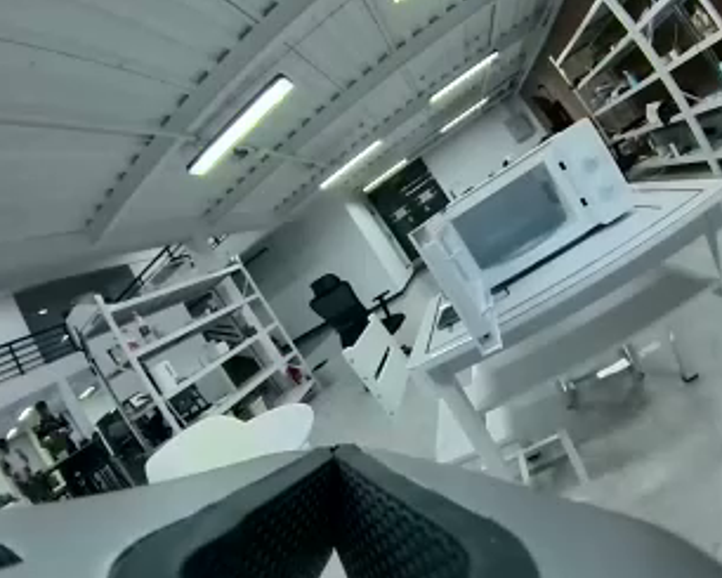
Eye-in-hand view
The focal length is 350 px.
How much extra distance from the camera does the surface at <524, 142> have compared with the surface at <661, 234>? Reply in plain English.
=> Roughly 4.32 meters farther from the camera.
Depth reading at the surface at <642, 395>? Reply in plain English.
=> 1.21 meters, roughly.
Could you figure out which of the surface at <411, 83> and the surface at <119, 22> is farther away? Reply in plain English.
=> That's the surface at <411, 83>.
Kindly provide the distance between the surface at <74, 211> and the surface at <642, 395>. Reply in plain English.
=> 4.24 meters
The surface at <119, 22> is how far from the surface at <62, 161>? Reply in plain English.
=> Approximately 1.24 meters.
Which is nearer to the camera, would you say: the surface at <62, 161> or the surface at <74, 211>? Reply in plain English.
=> The surface at <62, 161> is closer to the camera.
